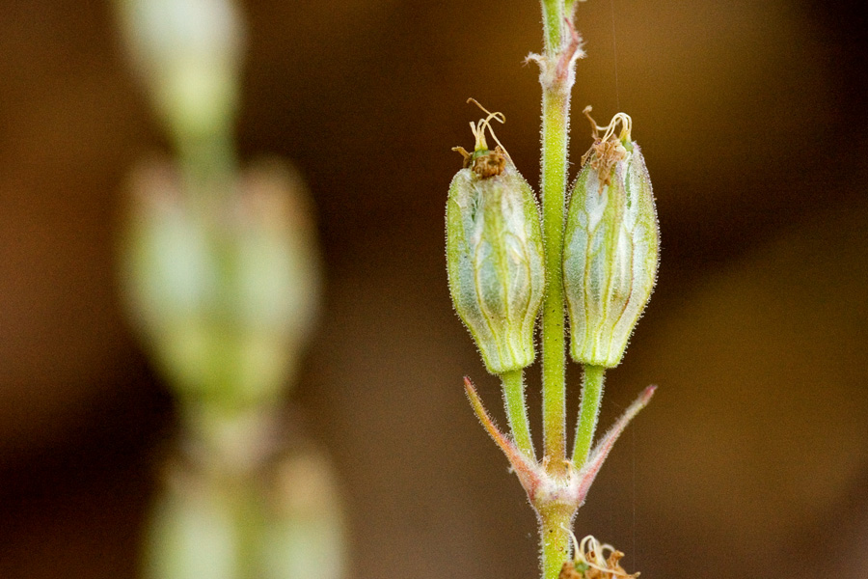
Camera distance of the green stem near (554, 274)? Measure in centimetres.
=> 7.0 centimetres
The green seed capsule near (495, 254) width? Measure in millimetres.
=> 5 millimetres
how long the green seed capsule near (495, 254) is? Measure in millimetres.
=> 14 millimetres
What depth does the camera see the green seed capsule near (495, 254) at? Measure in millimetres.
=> 67 millimetres
